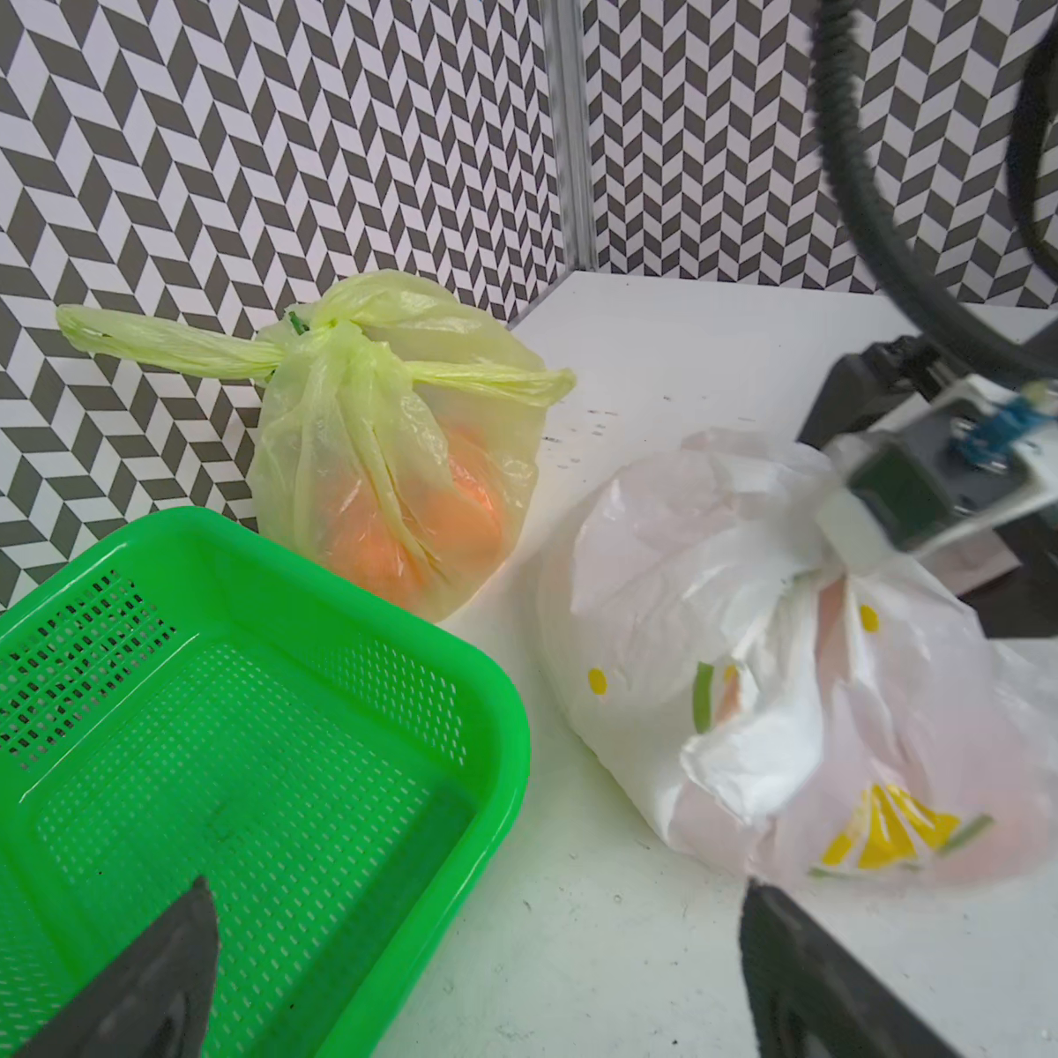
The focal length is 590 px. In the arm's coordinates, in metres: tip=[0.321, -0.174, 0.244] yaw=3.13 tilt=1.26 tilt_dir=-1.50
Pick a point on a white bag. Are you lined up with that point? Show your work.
White bag: at (814, 725)
Where the gripper would land if lowered straight down: below the picture
Offset right in the picture: about 0.113 m
Offset up in the picture: about 0.091 m
Picture right, in the arm's axes = (cos(yaw), sin(yaw)) = (cos(3.13), sin(3.13)) = (-1.000, 0.012)
Picture up, in the arm's axes = (-sin(yaw), cos(yaw)) = (-0.012, -1.000)
Move = offset right * picture right + offset up * picture up = 0.113 * (-1.000, 0.012) + 0.091 * (-0.012, -1.000) = (-0.114, -0.090) m
Target = tip + move = (0.321, -0.174) + (-0.114, -0.090) = (0.207, -0.264) m
Length of the move = sqrt((-0.114)^2 + (-0.090)^2) = 0.145 m
Lined up (within 0.02 m)? 0.145 >= 0.02, so no
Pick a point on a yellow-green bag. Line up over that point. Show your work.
Yellow-green bag: at (391, 479)
Where the gripper would land if lowered straight down: below the picture
Offset right in the picture: about -0.066 m
Offset up in the picture: about 0.274 m
Picture right, in the arm's axes = (cos(yaw), sin(yaw)) = (cos(3.13), sin(3.13)) = (-1.000, 0.012)
Picture up, in the arm's axes = (-sin(yaw), cos(yaw)) = (-0.012, -1.000)
Move = offset right * picture right + offset up * picture up = -0.066 * (-1.000, 0.012) + 0.274 * (-0.012, -1.000) = (0.063, -0.275) m
Target = tip + move = (0.321, -0.174) + (0.063, -0.275) = (0.384, -0.449) m
Length of the move = sqrt(0.063^2 + (-0.275)^2) = 0.282 m
Lined up already (within 0.02 m)? 0.282 >= 0.02, so no
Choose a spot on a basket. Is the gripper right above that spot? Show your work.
Basket: at (202, 711)
Where the gripper would land if lowered straight down: below the picture
Offset right in the picture: about -0.242 m
Offset up in the picture: about 0.202 m
Picture right, in the arm's axes = (cos(yaw), sin(yaw)) = (cos(3.13), sin(3.13)) = (-1.000, 0.012)
Picture up, in the arm's axes = (-sin(yaw), cos(yaw)) = (-0.012, -1.000)
Move = offset right * picture right + offset up * picture up = -0.242 * (-1.000, 0.012) + 0.202 * (-0.012, -1.000) = (0.240, -0.205) m
Target = tip + move = (0.321, -0.174) + (0.240, -0.205) = (0.561, -0.379) m
Length of the move = sqrt(0.240^2 + (-0.205)^2) = 0.316 m
Lined up (within 0.02 m)? 0.316 >= 0.02, so no
